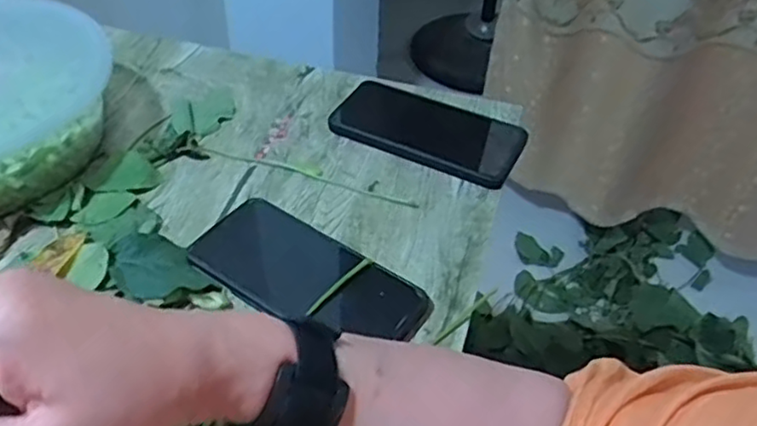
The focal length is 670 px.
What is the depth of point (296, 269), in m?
0.462
